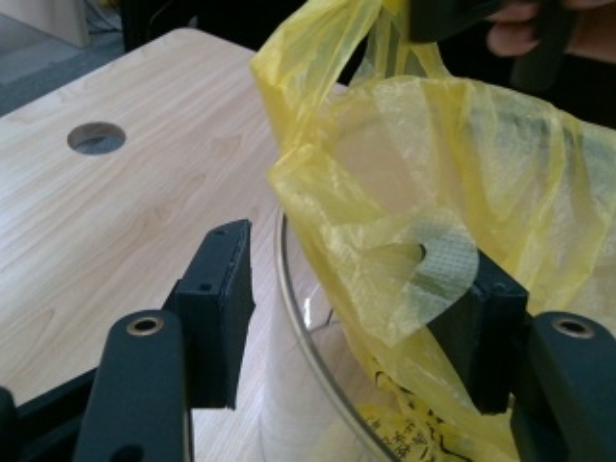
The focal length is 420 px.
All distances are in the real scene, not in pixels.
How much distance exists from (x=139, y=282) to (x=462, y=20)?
0.241 metres

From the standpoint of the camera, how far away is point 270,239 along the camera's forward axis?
1.072 ft

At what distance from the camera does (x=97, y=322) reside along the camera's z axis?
10.04 inches

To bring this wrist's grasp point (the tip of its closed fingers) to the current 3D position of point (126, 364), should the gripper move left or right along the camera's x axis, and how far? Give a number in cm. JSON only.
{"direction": "left", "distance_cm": 3.2}

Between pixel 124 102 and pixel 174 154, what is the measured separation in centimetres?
9.6

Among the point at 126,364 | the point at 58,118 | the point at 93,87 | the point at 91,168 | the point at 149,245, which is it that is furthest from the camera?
the point at 93,87

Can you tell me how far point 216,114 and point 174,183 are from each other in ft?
0.368

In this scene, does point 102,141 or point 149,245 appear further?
point 102,141

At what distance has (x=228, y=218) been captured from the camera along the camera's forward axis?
333mm

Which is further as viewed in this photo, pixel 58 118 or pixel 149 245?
pixel 58 118

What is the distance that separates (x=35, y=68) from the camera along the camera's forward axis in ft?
5.144

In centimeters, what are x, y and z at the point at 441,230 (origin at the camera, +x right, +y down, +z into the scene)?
(2.9, 0.0, 9.1)

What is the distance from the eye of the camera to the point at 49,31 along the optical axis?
68.77 inches

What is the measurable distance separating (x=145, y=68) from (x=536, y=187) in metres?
0.430

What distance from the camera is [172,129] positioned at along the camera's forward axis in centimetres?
39.7

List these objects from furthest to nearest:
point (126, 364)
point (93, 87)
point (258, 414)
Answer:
point (93, 87) → point (258, 414) → point (126, 364)

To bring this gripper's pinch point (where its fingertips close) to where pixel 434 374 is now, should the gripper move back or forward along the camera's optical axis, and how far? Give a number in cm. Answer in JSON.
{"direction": "back", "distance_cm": 2.5}

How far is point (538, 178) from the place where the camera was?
6.96 inches

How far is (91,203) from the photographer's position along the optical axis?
12.55 inches

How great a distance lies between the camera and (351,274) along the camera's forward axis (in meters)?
0.089

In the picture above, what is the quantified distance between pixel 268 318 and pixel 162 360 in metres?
0.222

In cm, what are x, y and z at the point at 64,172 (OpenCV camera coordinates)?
(-20.0, -4.8, 33.5)

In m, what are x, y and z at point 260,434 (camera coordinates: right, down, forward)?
(-0.026, 0.111, 0.226)

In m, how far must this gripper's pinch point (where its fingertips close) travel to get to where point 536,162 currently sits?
0.116

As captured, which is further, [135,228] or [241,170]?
[241,170]

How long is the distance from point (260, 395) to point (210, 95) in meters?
0.328

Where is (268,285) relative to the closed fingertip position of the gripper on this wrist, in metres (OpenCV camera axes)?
(-0.034, 0.031, 0.183)
